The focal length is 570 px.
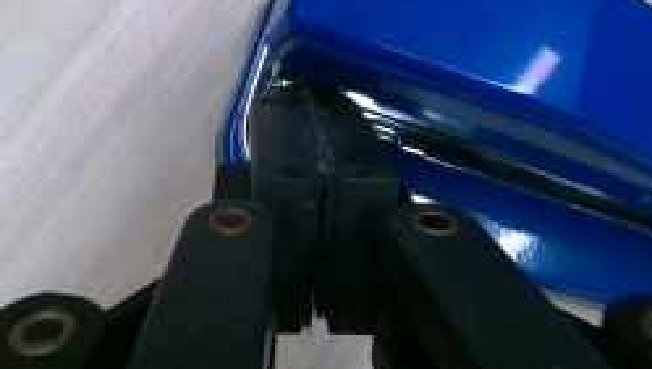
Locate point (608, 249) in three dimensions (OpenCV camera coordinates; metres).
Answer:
(0.053, 0.012, 0.115)

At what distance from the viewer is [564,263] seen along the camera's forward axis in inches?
4.44

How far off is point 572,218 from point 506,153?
20mm

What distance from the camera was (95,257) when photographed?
121 millimetres

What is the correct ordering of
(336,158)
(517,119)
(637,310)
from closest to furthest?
(637,310), (336,158), (517,119)

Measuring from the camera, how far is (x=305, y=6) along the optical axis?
8.9 cm

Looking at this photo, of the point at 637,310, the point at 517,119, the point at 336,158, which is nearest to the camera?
the point at 637,310

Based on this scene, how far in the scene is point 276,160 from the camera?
8.6 centimetres

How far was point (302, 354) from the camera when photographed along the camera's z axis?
12.4cm

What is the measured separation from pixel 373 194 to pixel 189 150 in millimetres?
58

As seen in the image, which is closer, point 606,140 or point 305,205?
point 305,205

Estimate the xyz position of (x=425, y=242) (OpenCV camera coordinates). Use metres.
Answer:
(0.012, 0.007, 0.074)

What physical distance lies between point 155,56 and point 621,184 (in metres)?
0.103

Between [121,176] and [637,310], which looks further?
[121,176]

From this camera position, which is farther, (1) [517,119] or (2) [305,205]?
(1) [517,119]

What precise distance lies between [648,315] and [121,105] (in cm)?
10.5

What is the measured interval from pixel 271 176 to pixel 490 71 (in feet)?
0.134

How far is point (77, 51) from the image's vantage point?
0.125 m

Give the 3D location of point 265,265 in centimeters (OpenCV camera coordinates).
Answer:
(-0.7, 0.9, 6.8)

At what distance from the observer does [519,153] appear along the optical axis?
0.106 metres

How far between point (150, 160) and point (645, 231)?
102 mm

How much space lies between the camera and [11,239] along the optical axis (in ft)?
0.389

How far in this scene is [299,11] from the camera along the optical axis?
0.088 m
